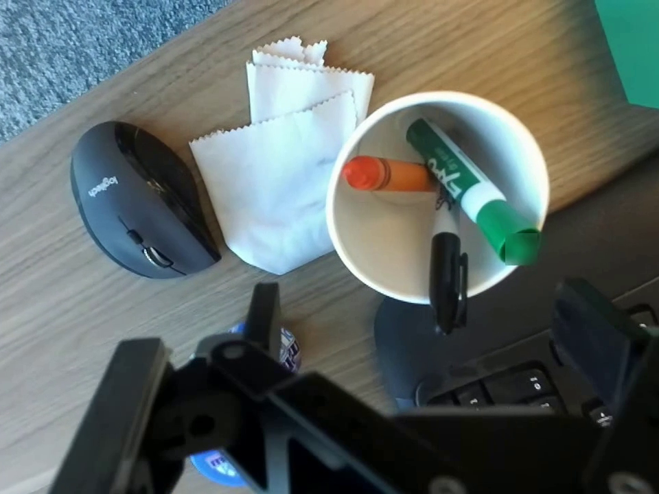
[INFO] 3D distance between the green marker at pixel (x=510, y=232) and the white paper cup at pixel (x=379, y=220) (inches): 3.3
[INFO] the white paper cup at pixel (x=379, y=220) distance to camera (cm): 26.9
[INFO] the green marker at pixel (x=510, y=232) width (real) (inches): 0.7
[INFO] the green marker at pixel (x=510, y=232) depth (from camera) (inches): 7.8
